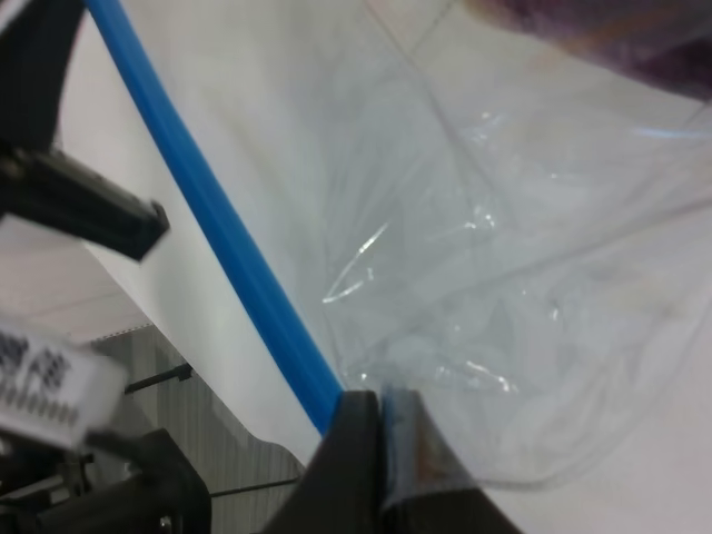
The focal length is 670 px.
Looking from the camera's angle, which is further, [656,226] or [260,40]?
[260,40]

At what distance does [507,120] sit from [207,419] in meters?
1.906

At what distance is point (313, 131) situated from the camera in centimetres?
35.1

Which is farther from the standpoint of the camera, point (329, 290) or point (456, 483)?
point (329, 290)

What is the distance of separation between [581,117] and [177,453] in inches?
16.62

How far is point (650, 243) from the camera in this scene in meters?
0.223

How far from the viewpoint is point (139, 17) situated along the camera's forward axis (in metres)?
0.472

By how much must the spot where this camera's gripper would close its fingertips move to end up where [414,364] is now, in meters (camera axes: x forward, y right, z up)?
(0.194, 0.024, -0.013)

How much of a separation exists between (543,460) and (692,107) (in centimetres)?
14.4

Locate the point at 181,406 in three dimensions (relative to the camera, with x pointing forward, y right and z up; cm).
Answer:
(216.5, -55.3, -43.6)

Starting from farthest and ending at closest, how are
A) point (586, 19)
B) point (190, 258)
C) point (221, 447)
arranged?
point (221, 447), point (190, 258), point (586, 19)

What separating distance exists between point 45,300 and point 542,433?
3.307 feet

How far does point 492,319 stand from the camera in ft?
0.906

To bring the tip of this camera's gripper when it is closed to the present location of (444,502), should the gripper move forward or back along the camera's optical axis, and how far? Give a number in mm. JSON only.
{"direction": "back", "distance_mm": 37}

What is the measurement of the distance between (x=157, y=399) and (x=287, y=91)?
214.3cm

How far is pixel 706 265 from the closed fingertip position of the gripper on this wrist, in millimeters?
140

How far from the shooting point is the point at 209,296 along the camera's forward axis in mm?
484

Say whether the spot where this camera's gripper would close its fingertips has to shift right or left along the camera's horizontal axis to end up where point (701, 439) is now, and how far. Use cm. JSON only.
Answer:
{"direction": "right", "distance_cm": 10.7}

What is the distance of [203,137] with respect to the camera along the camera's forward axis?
0.438 meters

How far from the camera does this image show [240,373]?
47.2 centimetres

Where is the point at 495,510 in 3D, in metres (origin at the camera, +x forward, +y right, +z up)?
(0.082, 0.017, -0.029)

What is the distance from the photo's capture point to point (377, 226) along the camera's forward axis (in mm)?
325

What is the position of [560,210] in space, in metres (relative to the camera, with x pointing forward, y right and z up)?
(0.247, 0.075, 0.022)

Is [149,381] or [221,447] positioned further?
[221,447]

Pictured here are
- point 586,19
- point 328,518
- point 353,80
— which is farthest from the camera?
point 353,80

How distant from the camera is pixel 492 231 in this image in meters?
0.271

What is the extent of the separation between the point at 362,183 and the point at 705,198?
6.38 inches
